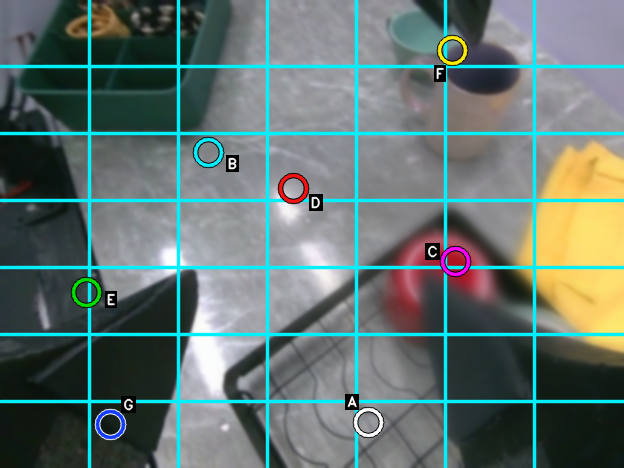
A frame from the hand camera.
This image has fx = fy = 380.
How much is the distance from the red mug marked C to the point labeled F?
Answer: 25.2 cm
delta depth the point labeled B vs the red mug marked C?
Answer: 20.5 cm
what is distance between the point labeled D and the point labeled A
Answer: 28.6 cm
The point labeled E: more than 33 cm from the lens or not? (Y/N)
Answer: Y
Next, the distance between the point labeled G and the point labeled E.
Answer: 43.0 cm
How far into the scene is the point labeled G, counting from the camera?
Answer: 8.9 cm
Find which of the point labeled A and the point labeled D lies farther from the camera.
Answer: the point labeled D
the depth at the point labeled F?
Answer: 42.6 cm
